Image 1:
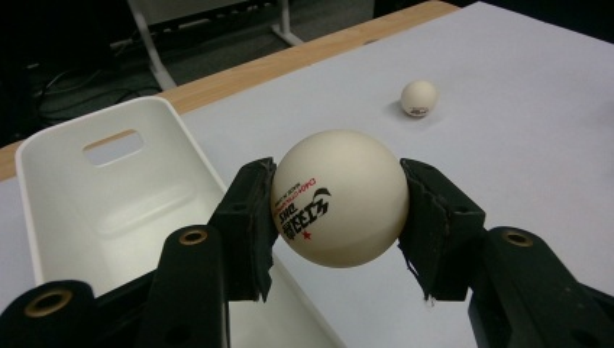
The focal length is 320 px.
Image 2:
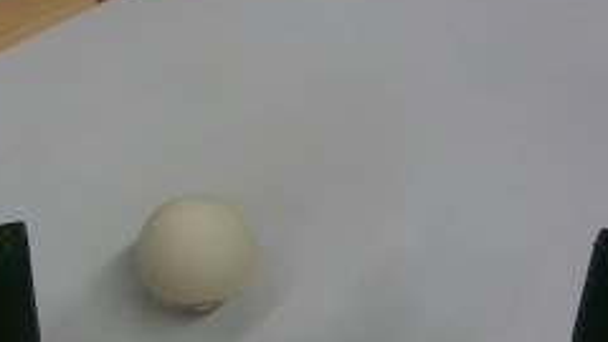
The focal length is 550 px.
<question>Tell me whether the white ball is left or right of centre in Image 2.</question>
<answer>left</answer>
